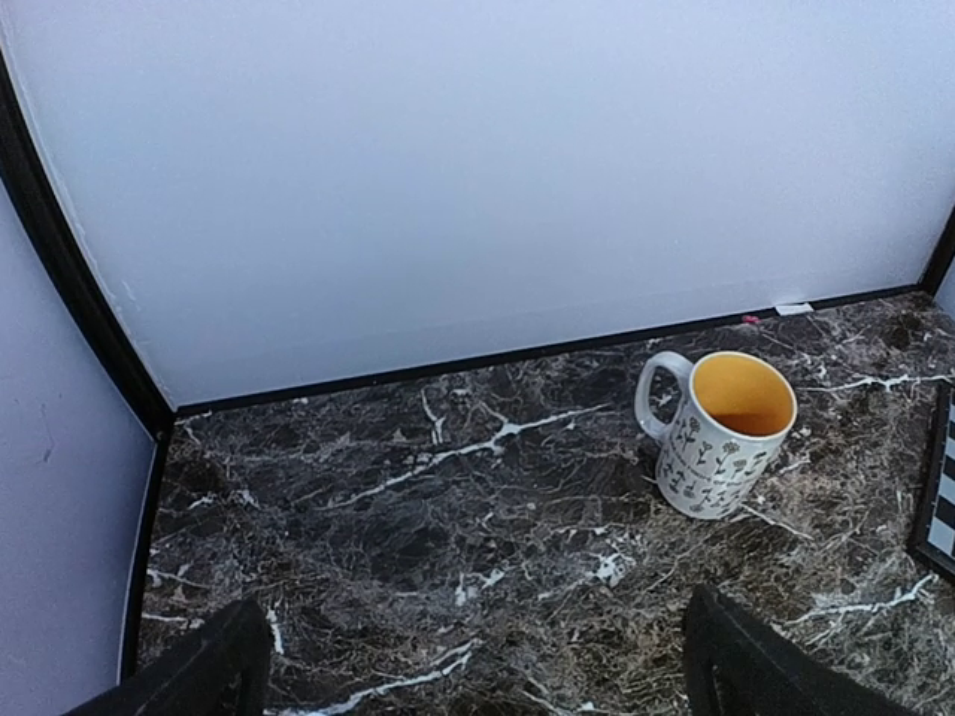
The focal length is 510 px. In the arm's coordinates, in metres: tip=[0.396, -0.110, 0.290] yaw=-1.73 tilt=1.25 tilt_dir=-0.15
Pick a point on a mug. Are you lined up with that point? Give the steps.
Mug: at (727, 433)
Spot straight below the gripper: below the picture
Offset right in the picture ≈ 0.169 m
Offset up in the picture ≈ 0.167 m
Picture right, in the arm's axes = (cos(yaw), sin(yaw)) = (cos(-1.73), sin(-1.73)) = (-0.159, -0.987)
Picture up, in the arm's axes = (-sin(yaw), cos(yaw)) = (0.987, -0.159)
Move = offset right × picture right + offset up × picture up = 0.169 × (-0.159, -0.987) + 0.167 × (0.987, -0.159) = (0.138, -0.193) m
Target = tip + move = (0.396, -0.110) + (0.138, -0.193) = (0.534, -0.303) m
Distance to move = √(0.138² + (-0.193)²) = 0.237 m
Lined up (within 0.02 m)? 0.237 ≥ 0.02, so no
